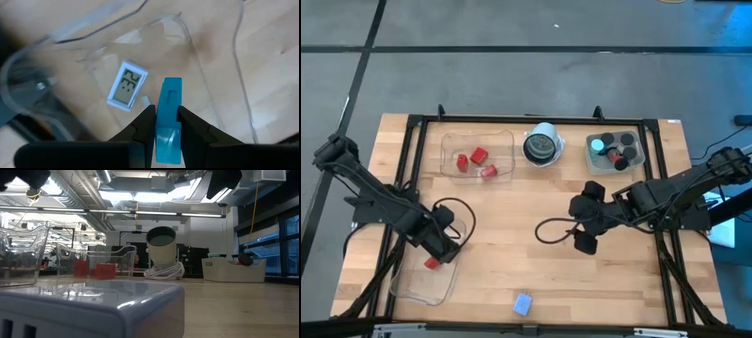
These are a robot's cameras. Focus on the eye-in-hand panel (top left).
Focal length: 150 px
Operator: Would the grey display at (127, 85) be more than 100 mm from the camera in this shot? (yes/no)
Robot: Yes.
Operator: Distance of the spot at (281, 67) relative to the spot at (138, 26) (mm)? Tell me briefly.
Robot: About 207 mm.
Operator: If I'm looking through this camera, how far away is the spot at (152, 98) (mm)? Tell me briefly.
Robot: 223 mm, roughly.
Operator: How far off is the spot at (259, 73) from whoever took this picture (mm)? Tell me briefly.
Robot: 214 mm.
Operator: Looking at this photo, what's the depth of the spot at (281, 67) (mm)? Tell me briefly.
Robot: Close to 212 mm.
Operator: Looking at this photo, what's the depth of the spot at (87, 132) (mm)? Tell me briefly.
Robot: The camera is 238 mm from the spot at (87, 132).
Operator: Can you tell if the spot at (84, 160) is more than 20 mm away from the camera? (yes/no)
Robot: Yes.
